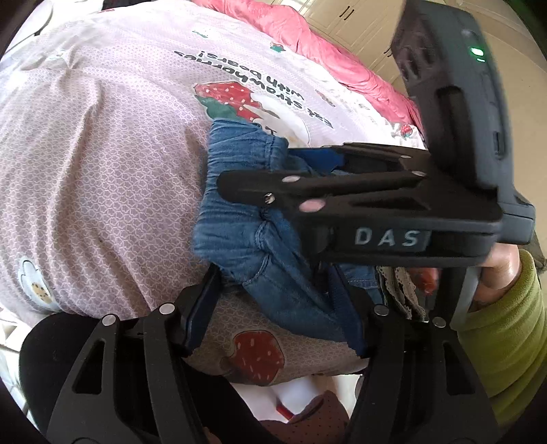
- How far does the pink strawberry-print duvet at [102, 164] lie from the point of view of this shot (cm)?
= 9.2
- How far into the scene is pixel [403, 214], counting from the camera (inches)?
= 2.1
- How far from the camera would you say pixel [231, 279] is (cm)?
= 11.1
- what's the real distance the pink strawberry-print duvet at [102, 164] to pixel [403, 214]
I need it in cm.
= 14.9
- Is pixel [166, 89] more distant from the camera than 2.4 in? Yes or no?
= Yes
